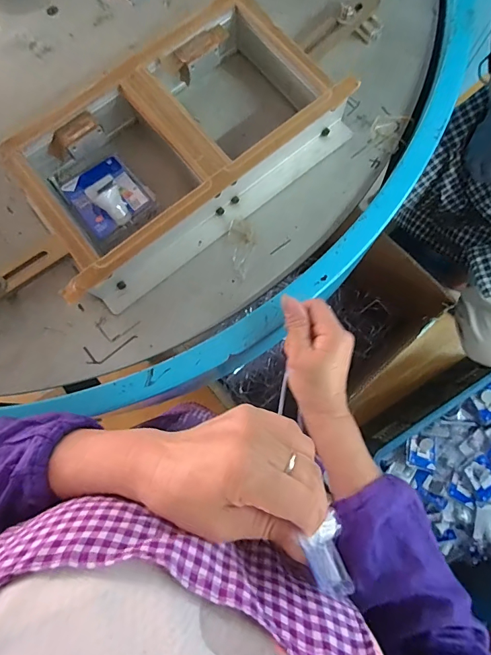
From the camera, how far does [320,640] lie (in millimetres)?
215

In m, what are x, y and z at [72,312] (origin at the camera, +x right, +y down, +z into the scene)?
(-0.196, -0.018, 0.445)

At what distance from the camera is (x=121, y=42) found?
20.16 inches

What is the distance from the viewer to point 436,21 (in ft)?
1.610

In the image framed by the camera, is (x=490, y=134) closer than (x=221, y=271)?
No

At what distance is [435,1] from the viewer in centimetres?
49.6

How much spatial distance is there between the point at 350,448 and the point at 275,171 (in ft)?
1.052

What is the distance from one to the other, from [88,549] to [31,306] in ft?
1.024

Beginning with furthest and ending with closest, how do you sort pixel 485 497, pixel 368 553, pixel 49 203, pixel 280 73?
pixel 485 497, pixel 280 73, pixel 49 203, pixel 368 553

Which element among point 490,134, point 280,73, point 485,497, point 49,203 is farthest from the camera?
point 485,497

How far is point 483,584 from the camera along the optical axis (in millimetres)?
1097

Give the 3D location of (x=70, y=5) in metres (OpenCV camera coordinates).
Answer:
(-0.240, -0.442, 0.510)

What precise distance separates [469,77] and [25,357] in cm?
93.8

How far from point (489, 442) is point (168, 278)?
39.95 inches

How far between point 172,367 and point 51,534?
7.90 inches

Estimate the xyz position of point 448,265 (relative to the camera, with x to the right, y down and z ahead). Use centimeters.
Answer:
(61.2, -18.9, 115.8)

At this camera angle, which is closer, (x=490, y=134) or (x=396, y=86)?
(x=396, y=86)

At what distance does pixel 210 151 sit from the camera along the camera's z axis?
0.402 meters

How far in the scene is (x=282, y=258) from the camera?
44.7 centimetres

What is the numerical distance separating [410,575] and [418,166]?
0.402 meters

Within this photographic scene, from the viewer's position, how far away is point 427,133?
44.5cm

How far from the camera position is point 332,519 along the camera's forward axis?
1.004 feet

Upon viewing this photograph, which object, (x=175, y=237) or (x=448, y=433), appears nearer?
(x=175, y=237)
